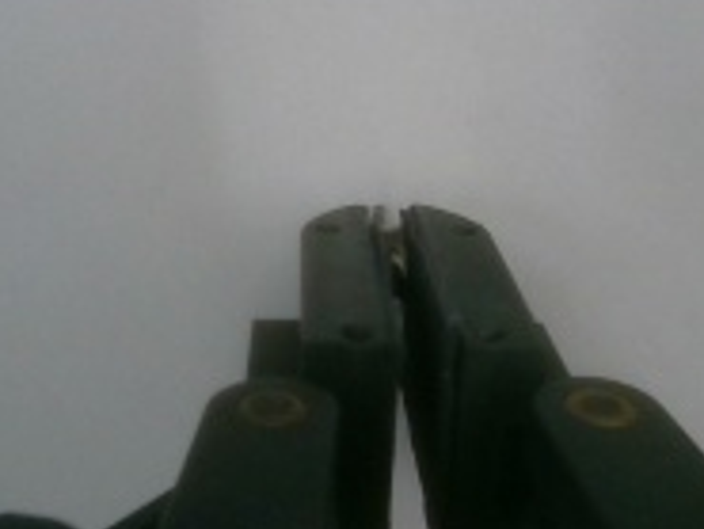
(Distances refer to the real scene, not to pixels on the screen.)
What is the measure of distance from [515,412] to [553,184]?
0.104 ft

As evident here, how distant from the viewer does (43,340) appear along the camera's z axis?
93 mm

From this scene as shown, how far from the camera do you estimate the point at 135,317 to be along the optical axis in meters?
0.094

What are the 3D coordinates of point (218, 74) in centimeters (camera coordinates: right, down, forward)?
(-1.5, -2.2, 9.3)

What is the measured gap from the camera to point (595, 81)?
0.311 feet

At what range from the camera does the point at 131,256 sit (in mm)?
93

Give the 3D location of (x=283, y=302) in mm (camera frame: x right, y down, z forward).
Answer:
(-8, 4, 94)

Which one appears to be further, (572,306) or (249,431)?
(572,306)

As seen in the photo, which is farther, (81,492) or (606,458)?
(81,492)

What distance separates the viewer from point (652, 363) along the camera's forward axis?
0.095 meters

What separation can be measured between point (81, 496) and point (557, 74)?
0.073 m

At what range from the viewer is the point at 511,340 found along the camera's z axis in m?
0.074

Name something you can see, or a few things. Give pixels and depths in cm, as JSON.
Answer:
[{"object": "tiny screw", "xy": [382, 218], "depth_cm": 9.4}]

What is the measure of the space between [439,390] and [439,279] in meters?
0.011

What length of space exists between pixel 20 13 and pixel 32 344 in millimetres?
38

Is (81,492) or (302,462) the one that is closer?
(302,462)

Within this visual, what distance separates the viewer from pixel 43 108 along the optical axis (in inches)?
3.65

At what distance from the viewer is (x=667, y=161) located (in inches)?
3.74
